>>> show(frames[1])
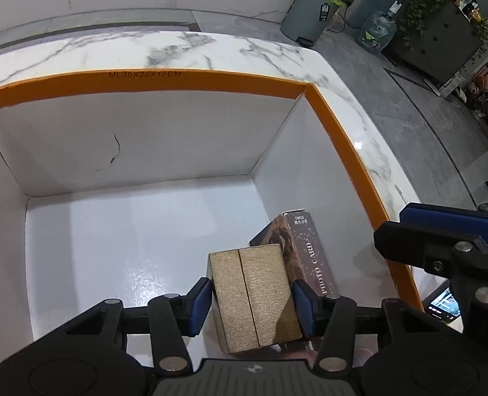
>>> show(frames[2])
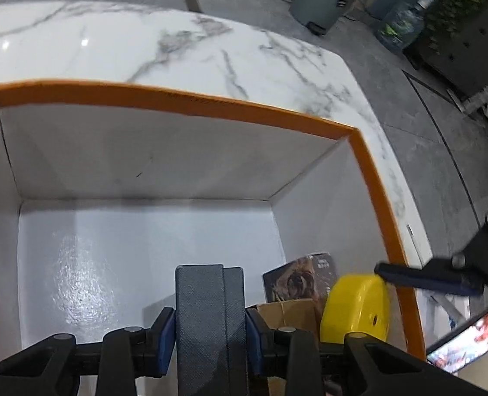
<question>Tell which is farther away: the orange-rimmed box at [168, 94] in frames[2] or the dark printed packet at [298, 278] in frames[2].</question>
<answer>the dark printed packet</answer>
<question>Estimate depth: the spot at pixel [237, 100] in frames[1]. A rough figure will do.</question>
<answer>7in</answer>
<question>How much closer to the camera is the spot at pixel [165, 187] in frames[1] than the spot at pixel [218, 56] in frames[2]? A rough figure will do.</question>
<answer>6in</answer>
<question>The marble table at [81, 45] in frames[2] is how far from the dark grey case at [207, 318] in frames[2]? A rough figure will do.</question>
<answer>12in</answer>
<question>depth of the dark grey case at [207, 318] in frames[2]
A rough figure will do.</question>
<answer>5in</answer>
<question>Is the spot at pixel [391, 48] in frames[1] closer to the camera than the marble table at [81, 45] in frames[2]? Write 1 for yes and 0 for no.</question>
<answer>0</answer>
